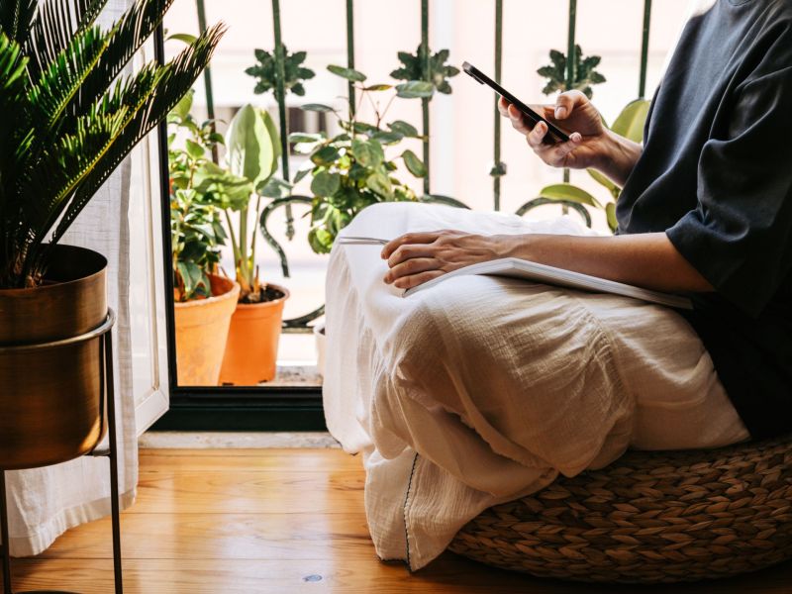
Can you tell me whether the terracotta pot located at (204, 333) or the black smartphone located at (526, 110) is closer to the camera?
Pretty sure it's the black smartphone.

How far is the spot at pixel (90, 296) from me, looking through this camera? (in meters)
Looks like 1.397 meters.

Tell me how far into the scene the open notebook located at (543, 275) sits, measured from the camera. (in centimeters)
Its depth is about 147.0 centimeters.

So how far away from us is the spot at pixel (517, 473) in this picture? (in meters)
Depth: 1.475 meters.

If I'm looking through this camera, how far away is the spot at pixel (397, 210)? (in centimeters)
It's roughly 181.3 centimeters from the lens.

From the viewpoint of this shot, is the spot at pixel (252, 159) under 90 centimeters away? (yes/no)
no

